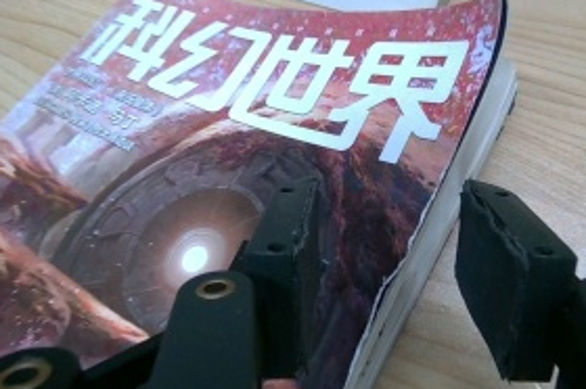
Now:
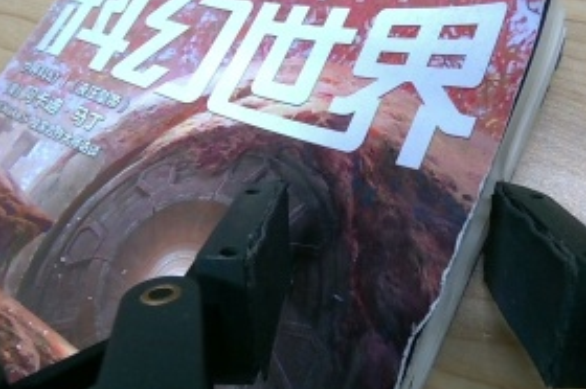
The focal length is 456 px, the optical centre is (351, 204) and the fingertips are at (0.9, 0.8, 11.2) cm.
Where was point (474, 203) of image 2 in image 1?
[435, 188]
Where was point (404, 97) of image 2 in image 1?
[388, 109]
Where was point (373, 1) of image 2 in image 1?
[368, 35]
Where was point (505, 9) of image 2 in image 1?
[467, 45]
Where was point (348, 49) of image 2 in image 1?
[346, 72]
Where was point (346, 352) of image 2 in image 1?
[329, 303]
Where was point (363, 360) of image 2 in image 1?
[342, 309]
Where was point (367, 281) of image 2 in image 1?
[350, 248]
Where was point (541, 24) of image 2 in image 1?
[493, 58]
